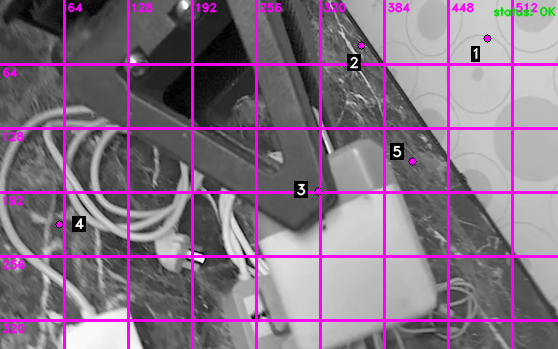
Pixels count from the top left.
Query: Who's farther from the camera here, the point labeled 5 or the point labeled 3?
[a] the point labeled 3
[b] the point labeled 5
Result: b
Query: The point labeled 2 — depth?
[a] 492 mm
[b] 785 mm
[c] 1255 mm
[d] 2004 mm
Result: b
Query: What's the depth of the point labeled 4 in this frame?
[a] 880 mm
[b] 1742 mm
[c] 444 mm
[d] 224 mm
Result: c
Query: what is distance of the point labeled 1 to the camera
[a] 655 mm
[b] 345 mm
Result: a
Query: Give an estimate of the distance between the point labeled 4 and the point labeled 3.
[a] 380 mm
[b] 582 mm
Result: a
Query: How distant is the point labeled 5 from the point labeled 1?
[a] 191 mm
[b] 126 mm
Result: a
